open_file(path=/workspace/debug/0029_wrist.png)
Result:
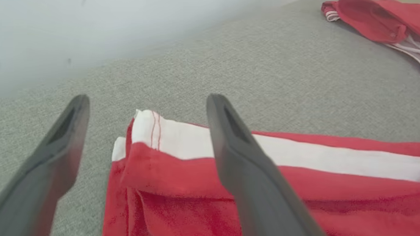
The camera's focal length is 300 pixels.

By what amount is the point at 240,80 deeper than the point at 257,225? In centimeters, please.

24.6

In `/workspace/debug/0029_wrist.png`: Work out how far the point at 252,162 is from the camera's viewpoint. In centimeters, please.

8.4

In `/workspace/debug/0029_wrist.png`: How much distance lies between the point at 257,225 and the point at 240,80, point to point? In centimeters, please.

25.5

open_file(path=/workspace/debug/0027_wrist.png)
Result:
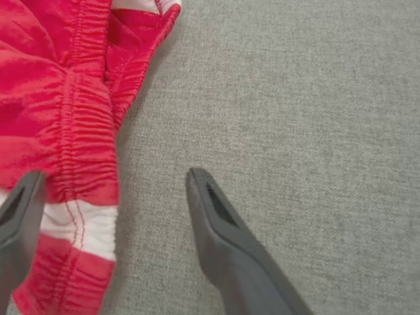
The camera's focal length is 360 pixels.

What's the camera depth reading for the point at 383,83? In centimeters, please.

18.8

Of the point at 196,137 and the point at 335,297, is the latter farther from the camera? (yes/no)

No.

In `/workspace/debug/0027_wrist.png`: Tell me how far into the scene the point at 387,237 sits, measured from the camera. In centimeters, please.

13.9

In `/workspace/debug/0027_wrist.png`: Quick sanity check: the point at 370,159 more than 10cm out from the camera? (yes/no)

Yes.

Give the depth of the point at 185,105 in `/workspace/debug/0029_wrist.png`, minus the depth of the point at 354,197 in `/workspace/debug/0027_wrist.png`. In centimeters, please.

12.0

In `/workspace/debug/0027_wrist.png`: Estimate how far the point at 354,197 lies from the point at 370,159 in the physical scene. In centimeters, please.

2.1

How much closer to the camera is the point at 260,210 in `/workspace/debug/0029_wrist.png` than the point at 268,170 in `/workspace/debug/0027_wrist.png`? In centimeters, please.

7.7

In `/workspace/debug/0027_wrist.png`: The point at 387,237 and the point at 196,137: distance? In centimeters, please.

8.0

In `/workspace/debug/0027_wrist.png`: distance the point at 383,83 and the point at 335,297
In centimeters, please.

11.0

